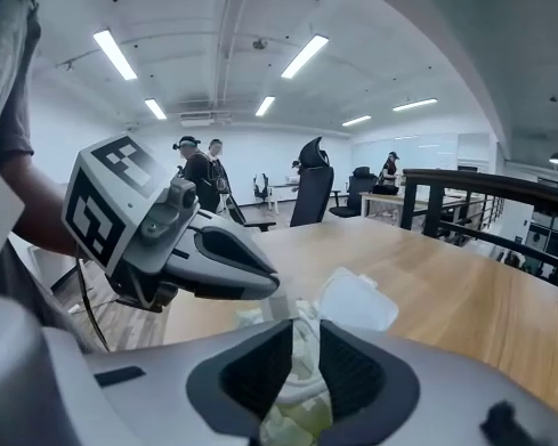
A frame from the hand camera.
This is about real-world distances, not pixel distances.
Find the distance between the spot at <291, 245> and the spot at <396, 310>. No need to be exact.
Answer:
About 43 centimeters
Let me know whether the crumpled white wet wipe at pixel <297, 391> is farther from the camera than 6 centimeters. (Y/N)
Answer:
Y
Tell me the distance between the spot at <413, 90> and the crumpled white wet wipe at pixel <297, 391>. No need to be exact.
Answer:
About 614 centimeters
